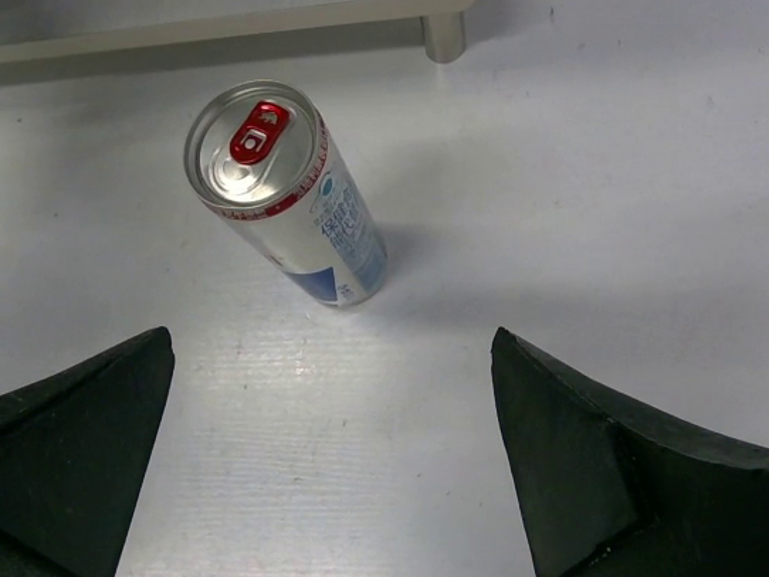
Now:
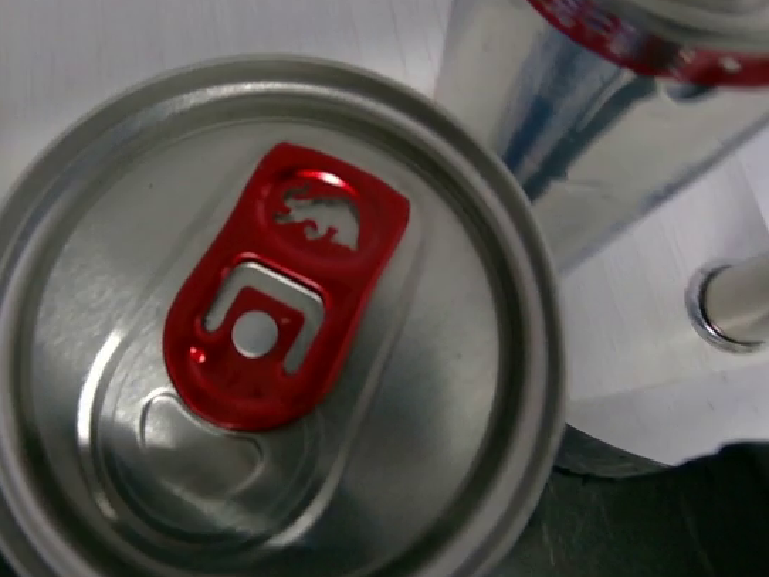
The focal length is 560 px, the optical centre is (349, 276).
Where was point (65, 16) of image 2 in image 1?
out of view
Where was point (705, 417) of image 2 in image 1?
[461, 92]
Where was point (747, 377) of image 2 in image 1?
[506, 76]
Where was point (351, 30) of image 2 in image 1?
out of view
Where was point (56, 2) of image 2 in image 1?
out of view
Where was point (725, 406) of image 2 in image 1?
[480, 89]
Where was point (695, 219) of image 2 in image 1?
out of view
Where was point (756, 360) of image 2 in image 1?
out of view
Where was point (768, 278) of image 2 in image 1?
out of view
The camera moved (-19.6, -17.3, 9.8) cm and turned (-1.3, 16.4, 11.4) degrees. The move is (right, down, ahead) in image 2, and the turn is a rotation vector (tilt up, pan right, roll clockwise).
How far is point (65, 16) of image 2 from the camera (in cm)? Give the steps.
Match in image 1: out of view, so can't triangulate
Depth by eye ~ 20.7 cm
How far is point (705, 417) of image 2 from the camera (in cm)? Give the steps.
Match in image 1: (461, 92)
Lens distortion: small
With the camera's turn undone = (461, 92) rotated by (1.3, -16.4, -11.4) degrees = (261, 76)
Disparity in x = 261 - 705 = -444 px
Pixels from centre = 261 - 349 = -88 px
Depth = (focal length * move right - pixels from centre * move ahead) / disparity = (560 * (-19.6) - (-88) * 9.8) / (-444) = (-10976 - (-862.4)) / (-444) = -10113.6 / (-444) = 22.8 cm
